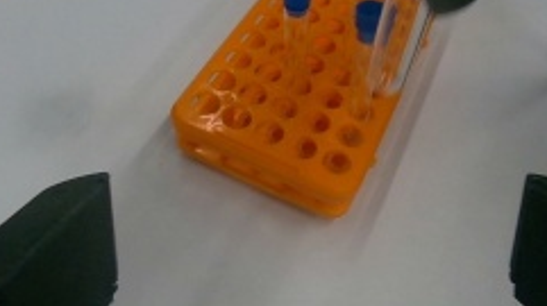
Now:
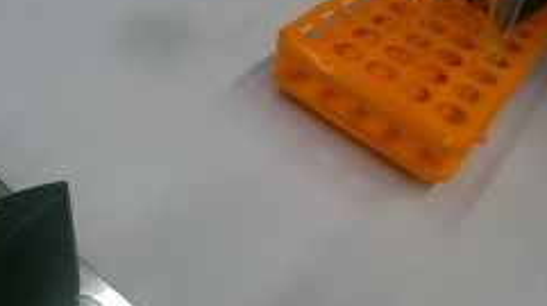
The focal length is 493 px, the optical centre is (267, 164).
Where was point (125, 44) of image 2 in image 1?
[29, 134]
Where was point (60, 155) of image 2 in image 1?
out of view
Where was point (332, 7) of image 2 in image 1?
[217, 68]
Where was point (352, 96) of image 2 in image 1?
[247, 162]
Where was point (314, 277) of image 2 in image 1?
out of view
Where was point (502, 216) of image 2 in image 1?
[398, 229]
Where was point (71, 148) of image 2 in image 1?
hidden
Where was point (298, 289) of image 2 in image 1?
out of view
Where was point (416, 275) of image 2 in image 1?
out of view
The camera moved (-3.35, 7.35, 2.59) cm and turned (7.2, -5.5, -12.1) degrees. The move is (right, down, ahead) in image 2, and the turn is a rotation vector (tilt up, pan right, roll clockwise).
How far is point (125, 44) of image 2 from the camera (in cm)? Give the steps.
Match in image 1: (29, 134)
Lens distortion: small
Corrected for the turn = (29, 134) rotated by (-7.2, 5.5, 12.1) degrees = (90, 153)
Shift in y = 153 - 44 = 109 px
Pixels from centre = 153 - 164 = -11 px
Depth = (focal length × move down - pixels from centre × move ahead) / shift = (493 × 7.35 - (-11) × 2.59) / 109 = (3623.55 - (-28.49)) / 109 = 3652.04 / 109 = 33.5 cm
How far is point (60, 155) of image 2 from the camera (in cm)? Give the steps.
Match in image 1: out of view, so can't triangulate
Depth ≈ 26.6 cm
